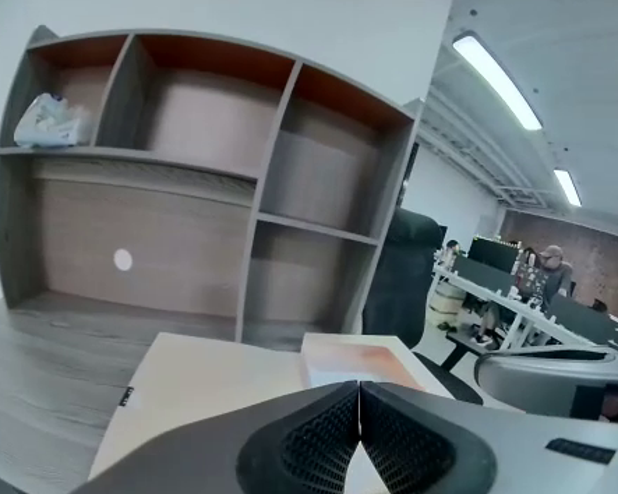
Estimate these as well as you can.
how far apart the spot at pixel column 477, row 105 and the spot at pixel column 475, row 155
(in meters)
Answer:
1.41 metres or so.
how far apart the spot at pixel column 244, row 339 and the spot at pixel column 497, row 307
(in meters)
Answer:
2.61 metres or so.
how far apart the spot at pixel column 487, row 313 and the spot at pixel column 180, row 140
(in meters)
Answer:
2.81 metres or so.
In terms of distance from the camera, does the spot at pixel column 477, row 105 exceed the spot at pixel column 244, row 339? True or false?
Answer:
True.
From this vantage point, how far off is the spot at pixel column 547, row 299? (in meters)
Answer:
About 1.22 metres from the camera.
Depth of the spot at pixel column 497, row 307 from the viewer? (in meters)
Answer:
The depth is 1.70 metres.
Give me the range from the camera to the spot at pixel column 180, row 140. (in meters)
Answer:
The camera is 0.42 metres from the spot at pixel column 180, row 140.
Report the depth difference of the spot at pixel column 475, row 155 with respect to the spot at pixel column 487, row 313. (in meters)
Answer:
Depth difference is 1.16 metres.
